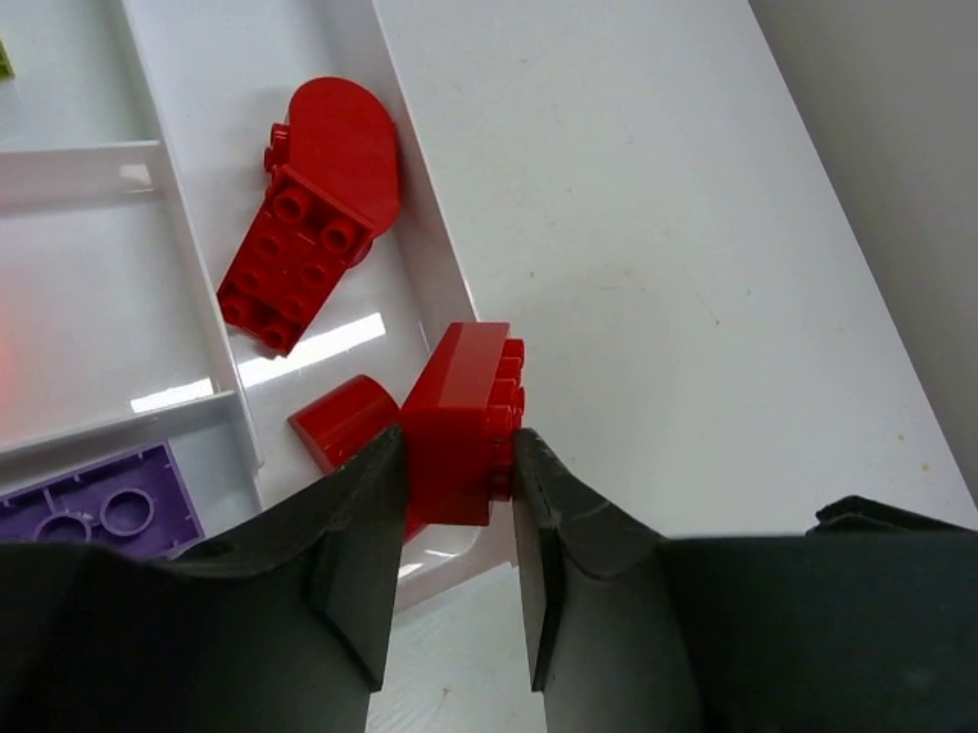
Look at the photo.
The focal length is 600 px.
What's the depth of the red brick near (466, 413) in this frame, in millimeters? The camera is 134 millimeters from the red brick near (466, 413).
